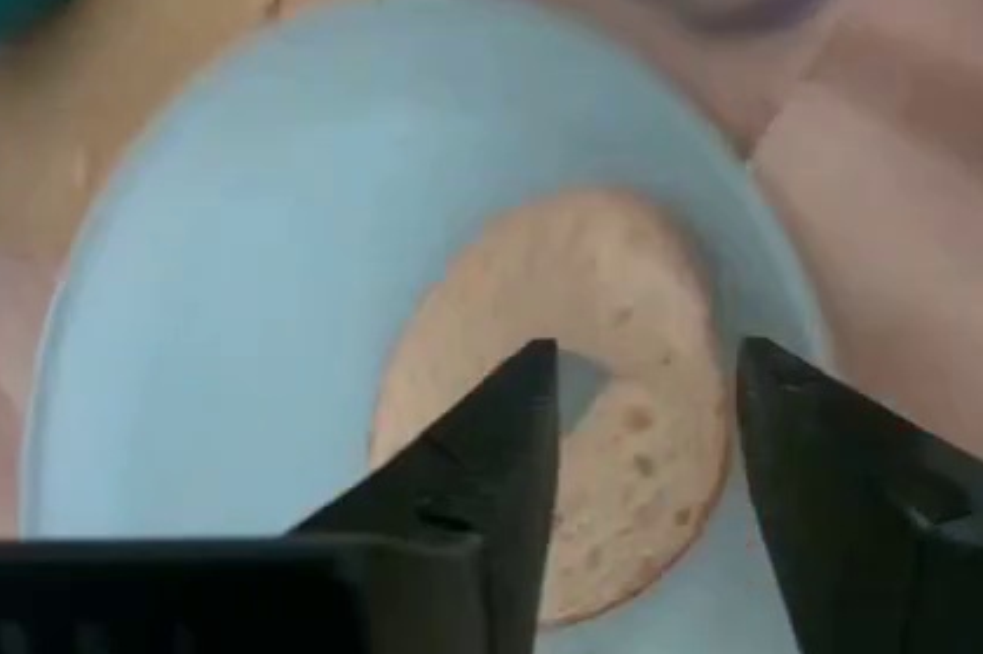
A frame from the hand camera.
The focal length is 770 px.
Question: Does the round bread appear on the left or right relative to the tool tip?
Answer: left

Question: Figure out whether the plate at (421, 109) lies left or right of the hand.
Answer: left

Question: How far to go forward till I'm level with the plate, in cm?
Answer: roughly 14 centimeters

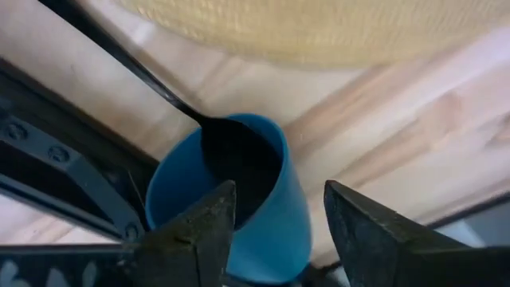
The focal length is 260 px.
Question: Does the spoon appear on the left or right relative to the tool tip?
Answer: left

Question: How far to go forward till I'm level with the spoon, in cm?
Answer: roughly 5 centimeters

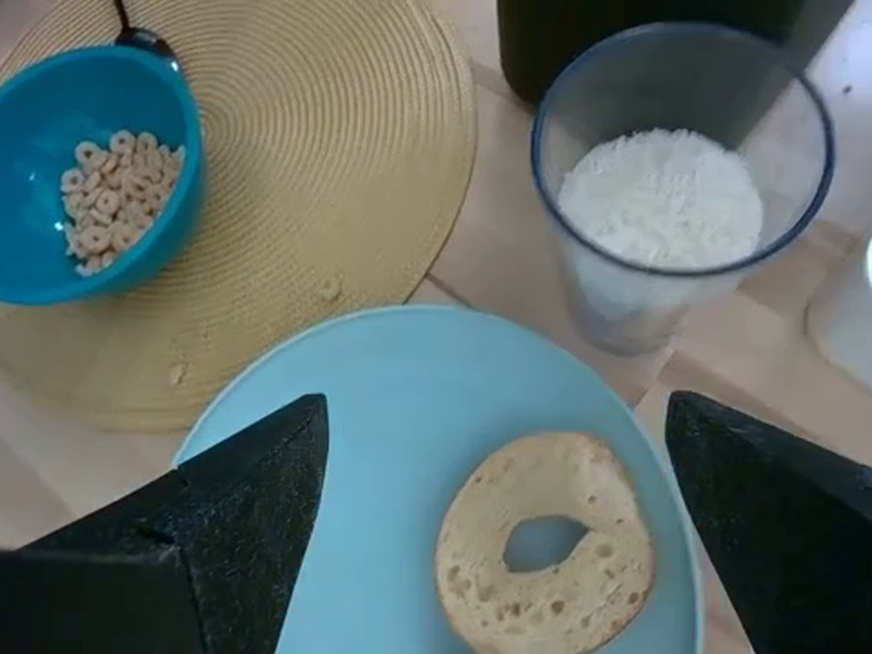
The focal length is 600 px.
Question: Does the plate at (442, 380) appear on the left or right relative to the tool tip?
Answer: left

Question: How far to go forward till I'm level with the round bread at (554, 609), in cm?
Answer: roughly 10 centimeters

